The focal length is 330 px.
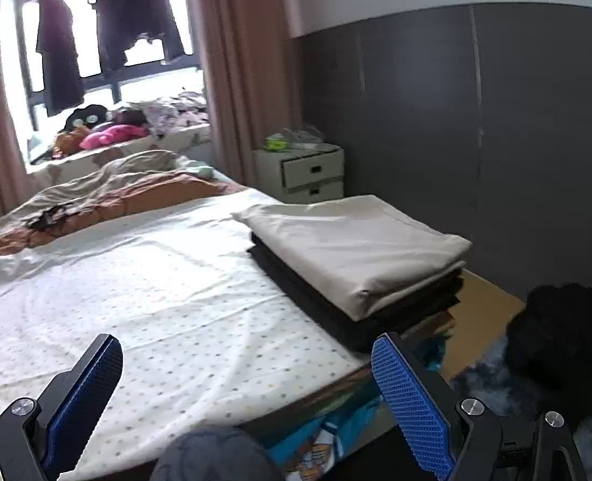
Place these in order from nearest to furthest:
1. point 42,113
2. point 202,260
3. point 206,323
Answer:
1. point 206,323
2. point 202,260
3. point 42,113

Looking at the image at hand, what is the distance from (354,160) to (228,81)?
0.895 meters

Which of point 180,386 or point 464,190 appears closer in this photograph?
point 180,386

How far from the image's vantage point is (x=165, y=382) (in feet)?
1.519

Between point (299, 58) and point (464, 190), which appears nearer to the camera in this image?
point (464, 190)

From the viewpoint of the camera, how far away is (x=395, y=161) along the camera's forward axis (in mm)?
1672

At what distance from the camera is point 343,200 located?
783mm

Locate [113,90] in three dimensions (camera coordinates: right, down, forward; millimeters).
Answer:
(-1503, -1305, 2329)

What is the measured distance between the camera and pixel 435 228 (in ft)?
5.119

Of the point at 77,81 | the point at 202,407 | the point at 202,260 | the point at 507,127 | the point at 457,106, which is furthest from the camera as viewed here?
the point at 77,81

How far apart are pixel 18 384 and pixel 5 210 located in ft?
5.302

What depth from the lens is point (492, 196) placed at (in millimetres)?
1230

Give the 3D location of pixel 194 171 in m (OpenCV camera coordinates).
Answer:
(-0.461, -0.320, 1.459)

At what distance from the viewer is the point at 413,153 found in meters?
1.545

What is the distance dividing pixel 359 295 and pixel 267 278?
0.303 metres

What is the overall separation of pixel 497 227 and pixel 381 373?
1.407 m

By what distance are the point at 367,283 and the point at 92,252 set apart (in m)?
0.882

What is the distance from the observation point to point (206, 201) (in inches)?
46.73

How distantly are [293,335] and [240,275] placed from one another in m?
0.225

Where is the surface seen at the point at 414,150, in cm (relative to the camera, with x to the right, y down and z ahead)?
(59.5, -43.8, 153.7)

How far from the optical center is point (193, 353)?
524mm

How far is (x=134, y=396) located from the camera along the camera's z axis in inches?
16.96
